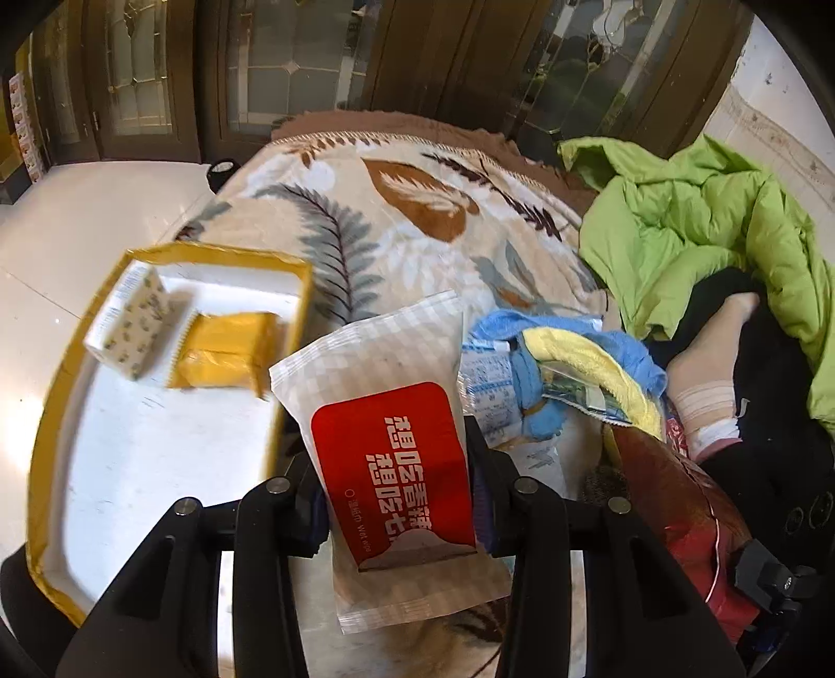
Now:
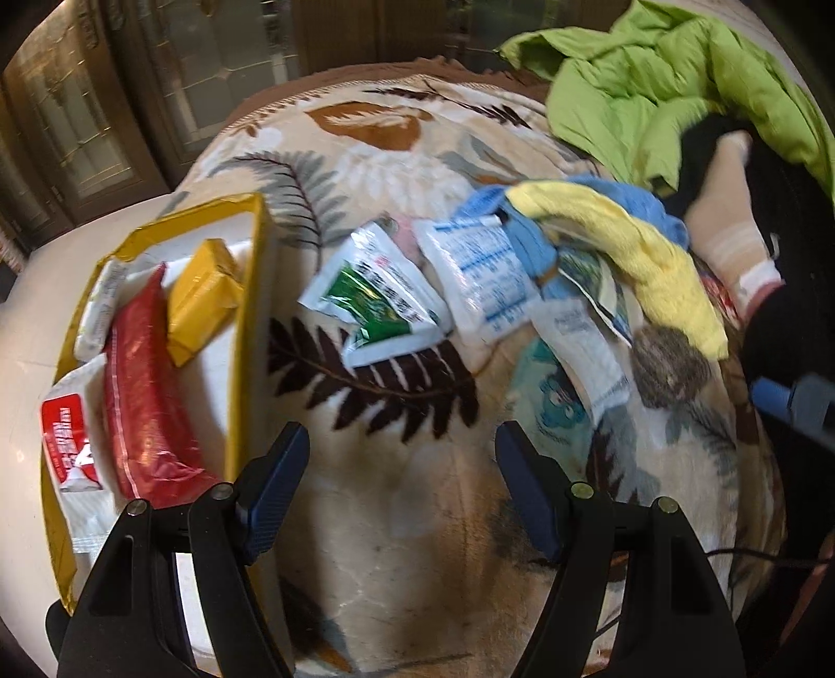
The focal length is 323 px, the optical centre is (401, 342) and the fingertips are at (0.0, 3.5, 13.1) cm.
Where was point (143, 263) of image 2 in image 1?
[173, 271]
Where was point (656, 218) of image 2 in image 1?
[643, 375]
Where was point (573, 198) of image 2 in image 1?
[579, 349]
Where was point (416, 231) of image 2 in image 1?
[437, 342]
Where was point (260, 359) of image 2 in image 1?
[283, 436]
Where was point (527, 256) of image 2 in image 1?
[520, 389]
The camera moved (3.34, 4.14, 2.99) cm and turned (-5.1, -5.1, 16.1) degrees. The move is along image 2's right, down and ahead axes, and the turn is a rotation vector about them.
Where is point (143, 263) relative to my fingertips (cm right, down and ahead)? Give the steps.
Same point in image 1: (173, 271)
Lens distortion: too large to triangulate
Depth ~ 20.1 cm
Right of the camera ~ -21.7 cm
Down from the camera ~ -6.7 cm
From the fingertips = (right, down, depth) - fingertips = (-21.7, -6.7, 20.1) - (0.0, 3.5, 13.1) = (-21.7, -10.2, 7.0) cm
If I closed now, would that point be between the fingertips? no
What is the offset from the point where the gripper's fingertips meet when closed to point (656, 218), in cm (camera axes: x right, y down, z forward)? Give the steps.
Same point in image 1: (643, 375)
Lens distortion: too large to triangulate
Depth ~ 17.5 cm
Right of the camera ~ 19.5 cm
Down from the camera ~ -9.5 cm
From the fingertips = (right, down, depth) - fingertips = (19.5, -9.5, 17.5) - (0.0, 3.5, 13.1) = (19.5, -13.0, 4.4) cm
If I closed now, would that point be between the fingertips? no
